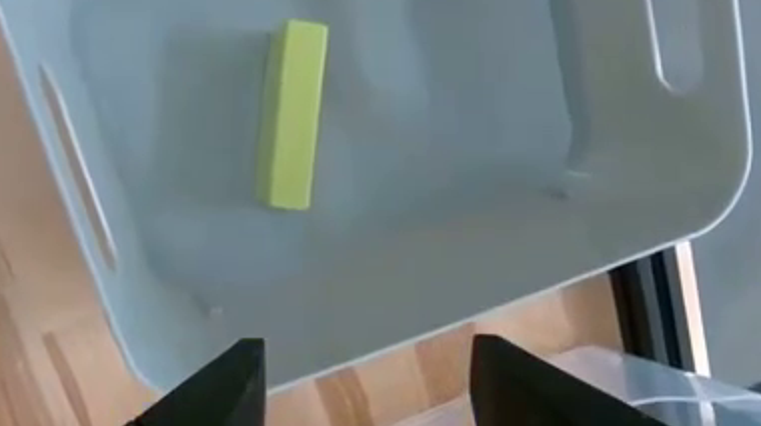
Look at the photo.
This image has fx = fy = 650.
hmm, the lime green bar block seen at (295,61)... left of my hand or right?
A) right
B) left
B
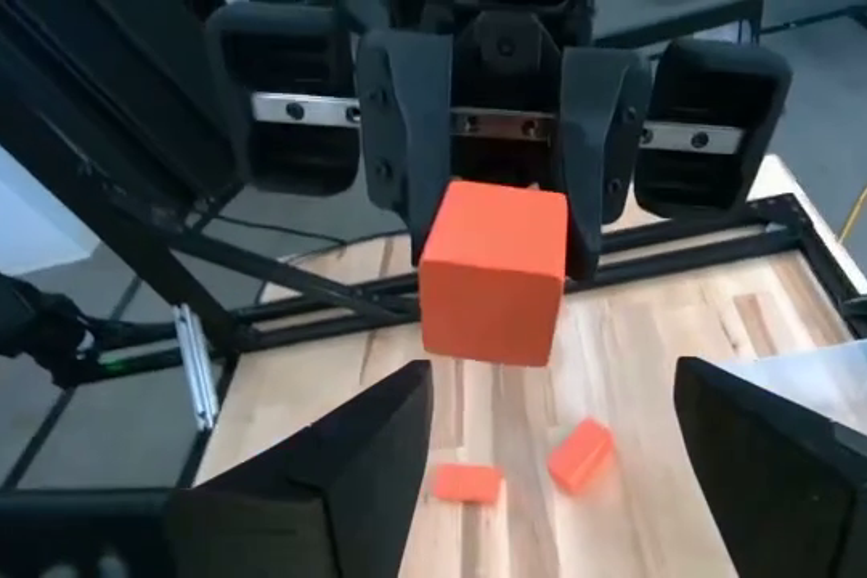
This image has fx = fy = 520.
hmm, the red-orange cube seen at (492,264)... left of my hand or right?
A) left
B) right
A
